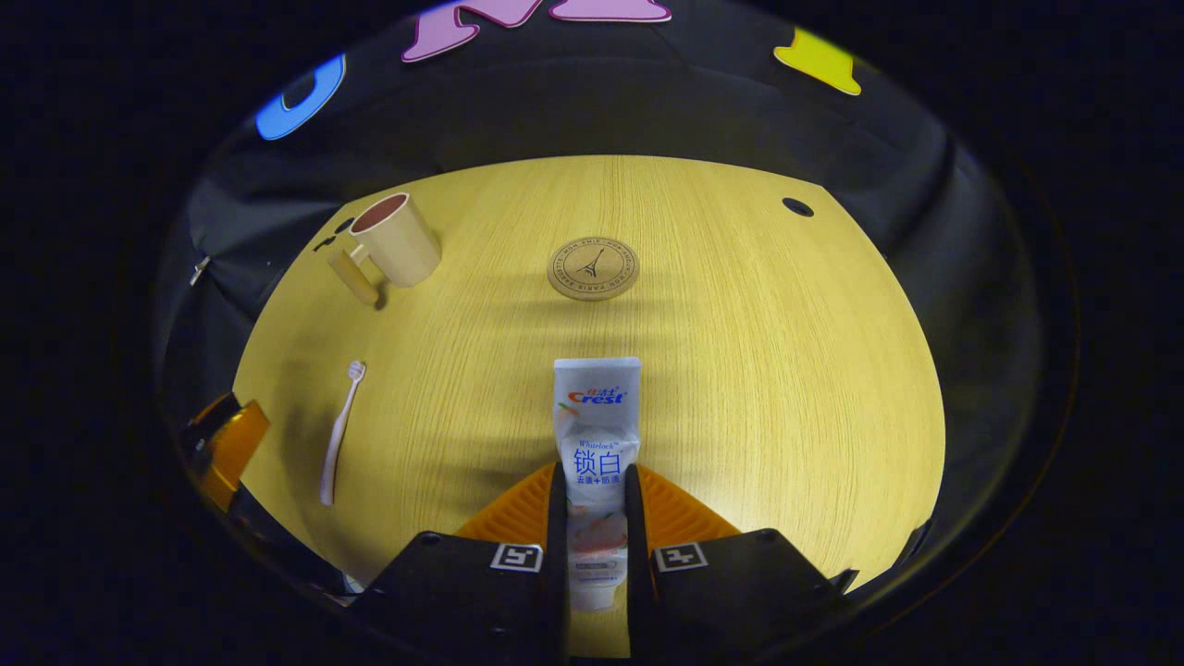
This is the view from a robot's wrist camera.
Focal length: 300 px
Suppose the picture is rotated 270 degrees clockwise. Is the cup then in the bottom or top half?
bottom
If a torch held at the camera lights two identical objects, which ends up lit more weakly, the cup or the toothpaste tube?
the cup
If the cup is tapped gently on its left side as the camera sees it, so it shifts a bit, are the toothpaste tube and the cup further apart or closer together afterwards?
closer together
If the photo is rotated 90 degrees clockwise, which ends up farther right: the toothpaste tube or the cup?
the cup
Cutting a taut straight cable from the camera to each object, which object, the toothpaste tube or the cup, gets the shorter cable?
the toothpaste tube
